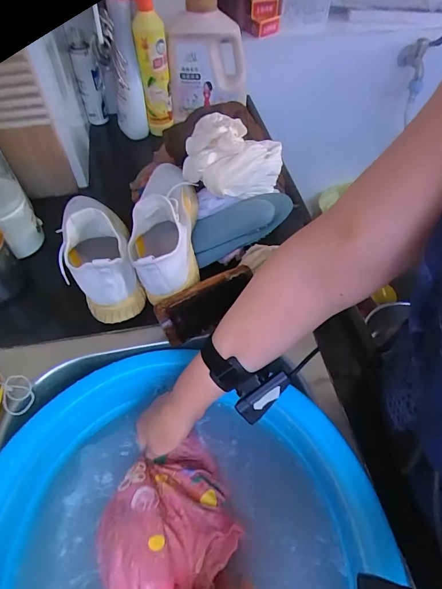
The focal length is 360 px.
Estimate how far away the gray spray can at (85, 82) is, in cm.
75.3
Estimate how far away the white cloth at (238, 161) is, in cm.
56.6
